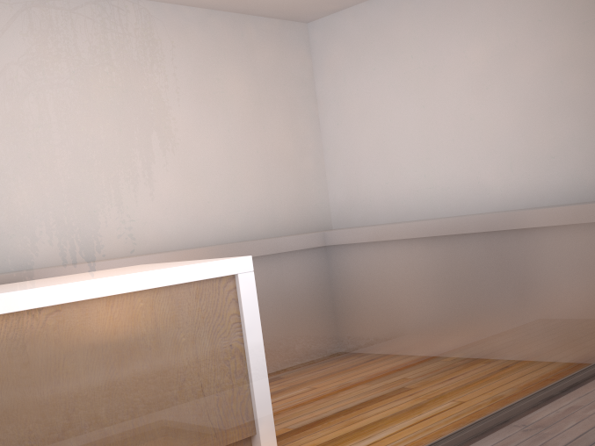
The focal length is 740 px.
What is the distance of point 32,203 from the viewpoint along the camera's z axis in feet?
5.89

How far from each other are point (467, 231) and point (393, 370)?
0.60 metres

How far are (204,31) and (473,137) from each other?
3.55 ft

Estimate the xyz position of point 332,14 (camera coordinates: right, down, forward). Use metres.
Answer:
(0.10, -0.63, 2.34)

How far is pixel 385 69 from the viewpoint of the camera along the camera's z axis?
2.45 metres

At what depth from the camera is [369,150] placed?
2389 mm

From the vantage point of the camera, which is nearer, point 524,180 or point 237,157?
point 237,157

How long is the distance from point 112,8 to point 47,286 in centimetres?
66

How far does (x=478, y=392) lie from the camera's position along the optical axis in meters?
2.63

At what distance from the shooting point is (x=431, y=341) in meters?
2.50

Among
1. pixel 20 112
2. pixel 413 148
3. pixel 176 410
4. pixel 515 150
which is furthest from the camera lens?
pixel 515 150

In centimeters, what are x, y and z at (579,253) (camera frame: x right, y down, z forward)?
(123, 13, 311)

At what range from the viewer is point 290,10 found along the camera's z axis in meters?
2.24

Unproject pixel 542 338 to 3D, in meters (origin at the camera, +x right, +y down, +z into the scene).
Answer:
(1.00, 0.47, 2.90)

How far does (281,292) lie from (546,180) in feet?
4.58

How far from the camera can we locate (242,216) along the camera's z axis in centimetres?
210

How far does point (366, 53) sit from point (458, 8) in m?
0.52

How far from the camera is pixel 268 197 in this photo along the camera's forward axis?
215 centimetres

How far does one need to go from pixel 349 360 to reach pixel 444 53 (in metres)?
1.14

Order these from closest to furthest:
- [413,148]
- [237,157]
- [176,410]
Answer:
[176,410] → [237,157] → [413,148]

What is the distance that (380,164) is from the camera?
2.41 metres

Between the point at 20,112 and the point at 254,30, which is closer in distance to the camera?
the point at 20,112
